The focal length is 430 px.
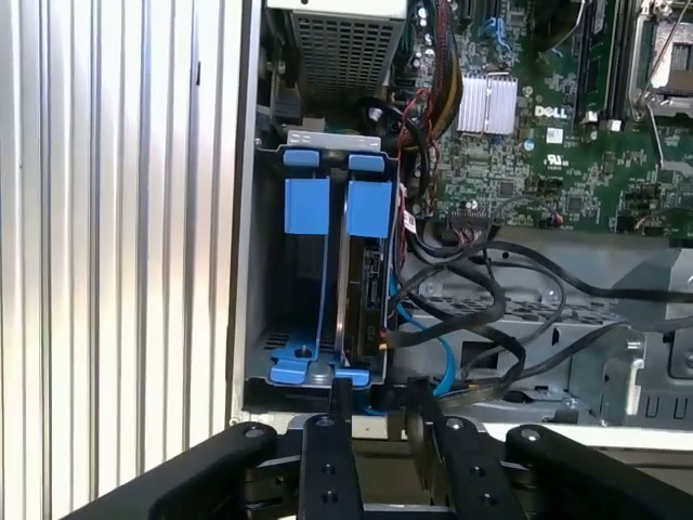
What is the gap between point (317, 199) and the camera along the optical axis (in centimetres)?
20.3

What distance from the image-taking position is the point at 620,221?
346 mm

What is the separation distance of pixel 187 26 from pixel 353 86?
0.17 metres

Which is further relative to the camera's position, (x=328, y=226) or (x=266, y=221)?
(x=266, y=221)

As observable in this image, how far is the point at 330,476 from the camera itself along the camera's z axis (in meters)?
0.09

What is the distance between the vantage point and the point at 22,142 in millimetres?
341

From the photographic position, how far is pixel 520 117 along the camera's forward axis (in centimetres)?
33.7

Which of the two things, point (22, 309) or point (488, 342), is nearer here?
point (488, 342)

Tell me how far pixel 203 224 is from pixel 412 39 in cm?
22.0

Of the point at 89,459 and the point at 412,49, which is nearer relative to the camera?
the point at 412,49

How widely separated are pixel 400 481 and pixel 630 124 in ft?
1.07

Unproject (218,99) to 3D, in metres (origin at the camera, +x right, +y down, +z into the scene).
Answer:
(-0.105, -0.137, 0.350)

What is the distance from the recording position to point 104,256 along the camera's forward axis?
13.87 inches

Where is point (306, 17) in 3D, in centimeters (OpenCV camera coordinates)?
(-1.8, -11.2, 19.3)

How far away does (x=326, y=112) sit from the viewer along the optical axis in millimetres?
328

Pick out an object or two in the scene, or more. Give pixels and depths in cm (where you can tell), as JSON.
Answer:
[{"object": "disk", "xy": [367, 284], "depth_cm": 21.0}, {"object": "empty blue carrier", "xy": [306, 205], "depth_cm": 20.3}, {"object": "black wire", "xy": [479, 317]}, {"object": "blue wire", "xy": [450, 366]}]

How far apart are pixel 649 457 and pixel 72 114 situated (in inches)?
17.62

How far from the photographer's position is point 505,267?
360mm
